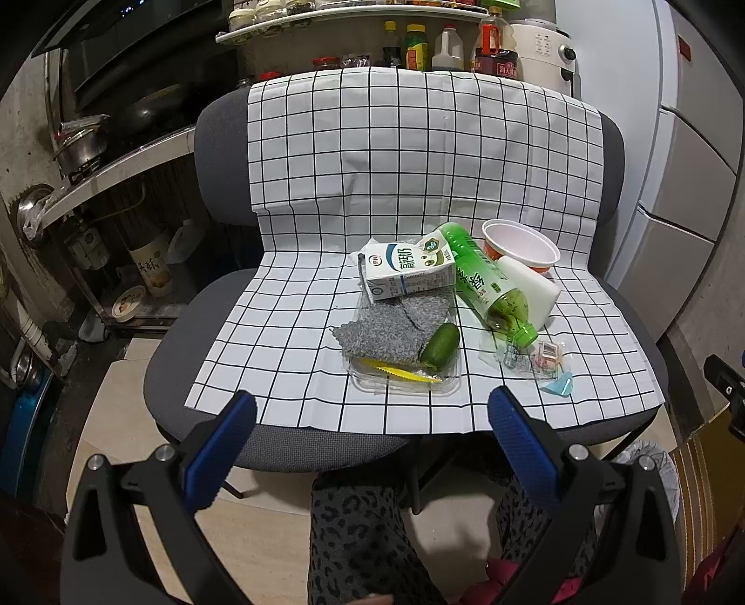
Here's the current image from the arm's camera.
Am I right that the cucumber seen at (x=440, y=345) is wider than 10mm?
(1) No
(2) Yes
(2)
Which would the camera see as farther away: the grey rag seen at (x=391, y=326) or the grid cloth seen at (x=288, y=326)?
(1) the grid cloth
(2) the grey rag
(1)
ok so the red-and-white bowl seen at (x=521, y=247) and the green bottle seen at (x=484, y=284), which one is further away from the camera in this shot
(1) the green bottle
(2) the red-and-white bowl
(2)
The grey rag seen at (x=391, y=326) to the milk carton seen at (x=407, y=270), how far?
(1) 69mm
(2) 36mm
(1)
